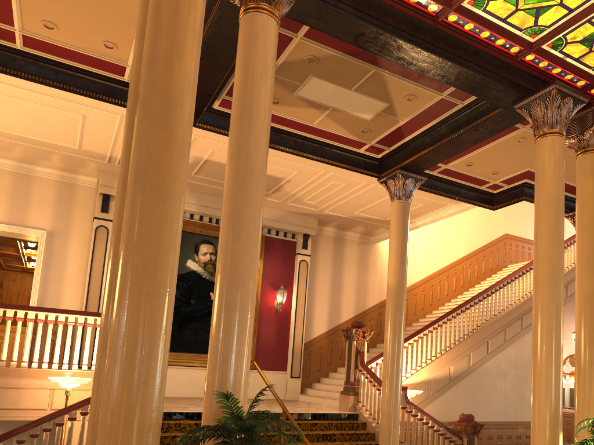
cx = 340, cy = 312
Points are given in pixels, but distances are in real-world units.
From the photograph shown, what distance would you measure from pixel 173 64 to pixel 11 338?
1465 cm

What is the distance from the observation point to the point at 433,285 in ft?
52.4

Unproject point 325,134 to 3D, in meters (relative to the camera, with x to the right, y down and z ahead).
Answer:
(-0.24, -2.97, 8.44)

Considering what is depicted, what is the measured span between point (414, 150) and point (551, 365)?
4.42 metres

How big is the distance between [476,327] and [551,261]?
6391mm

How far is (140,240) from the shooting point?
2.98 meters

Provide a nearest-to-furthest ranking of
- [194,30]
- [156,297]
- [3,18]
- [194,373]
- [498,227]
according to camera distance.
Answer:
[156,297]
[194,30]
[3,18]
[194,373]
[498,227]

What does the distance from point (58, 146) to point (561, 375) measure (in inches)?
383

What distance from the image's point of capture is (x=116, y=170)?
1078cm

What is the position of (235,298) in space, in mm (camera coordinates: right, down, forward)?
(-819, -110, 4085)

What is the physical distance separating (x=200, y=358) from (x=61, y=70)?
672cm

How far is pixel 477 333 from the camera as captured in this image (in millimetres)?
11496

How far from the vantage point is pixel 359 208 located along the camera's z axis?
12407 millimetres

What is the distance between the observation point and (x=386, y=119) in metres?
7.84

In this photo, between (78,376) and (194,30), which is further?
(78,376)

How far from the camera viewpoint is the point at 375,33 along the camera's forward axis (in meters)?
5.43

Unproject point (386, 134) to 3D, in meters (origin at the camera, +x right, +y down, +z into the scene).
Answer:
(0.77, -2.92, 8.26)

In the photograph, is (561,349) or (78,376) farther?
(78,376)

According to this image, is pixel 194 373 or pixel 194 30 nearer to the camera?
pixel 194 30

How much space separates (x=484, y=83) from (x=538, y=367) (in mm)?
3554

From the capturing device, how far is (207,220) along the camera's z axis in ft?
40.5

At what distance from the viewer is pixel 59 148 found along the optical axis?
32.2 feet

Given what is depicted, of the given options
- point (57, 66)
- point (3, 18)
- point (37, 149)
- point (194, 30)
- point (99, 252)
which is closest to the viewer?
point (194, 30)
